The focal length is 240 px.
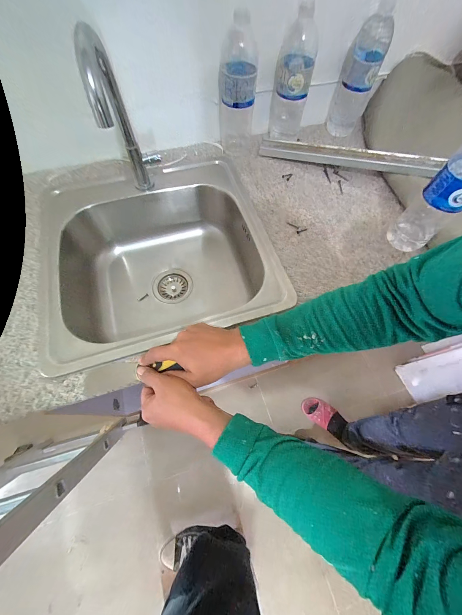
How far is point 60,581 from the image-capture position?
1055 millimetres

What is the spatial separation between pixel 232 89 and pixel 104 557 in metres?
1.856

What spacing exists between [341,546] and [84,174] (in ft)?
2.764

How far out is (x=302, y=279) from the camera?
1.618ft

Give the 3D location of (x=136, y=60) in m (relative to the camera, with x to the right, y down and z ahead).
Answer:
(-0.235, -0.615, 0.587)

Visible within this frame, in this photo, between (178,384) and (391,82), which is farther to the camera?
(391,82)

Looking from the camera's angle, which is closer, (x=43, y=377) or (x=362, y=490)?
(x=362, y=490)

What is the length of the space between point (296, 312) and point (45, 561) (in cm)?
161.9

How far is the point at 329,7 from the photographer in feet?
1.677

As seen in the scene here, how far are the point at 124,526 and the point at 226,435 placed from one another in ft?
4.504

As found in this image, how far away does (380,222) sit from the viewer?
1.841 ft

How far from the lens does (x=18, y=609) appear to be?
37.83 inches

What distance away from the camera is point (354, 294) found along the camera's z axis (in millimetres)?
329

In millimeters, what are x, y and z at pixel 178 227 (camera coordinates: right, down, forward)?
(-157, -240, 706)

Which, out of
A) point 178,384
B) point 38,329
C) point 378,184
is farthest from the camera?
point 378,184

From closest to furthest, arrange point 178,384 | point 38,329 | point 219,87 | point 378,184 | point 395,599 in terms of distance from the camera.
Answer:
point 395,599 < point 178,384 < point 38,329 < point 219,87 < point 378,184

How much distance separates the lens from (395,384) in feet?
4.101

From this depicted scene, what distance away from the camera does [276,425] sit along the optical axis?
1.176 metres

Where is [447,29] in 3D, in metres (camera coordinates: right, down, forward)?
(0.582, -0.748, 0.636)

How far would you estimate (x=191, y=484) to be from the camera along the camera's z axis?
1160mm

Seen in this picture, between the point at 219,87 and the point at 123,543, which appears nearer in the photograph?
the point at 219,87

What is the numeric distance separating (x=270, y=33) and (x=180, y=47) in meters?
0.197

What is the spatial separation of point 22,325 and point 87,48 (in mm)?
444
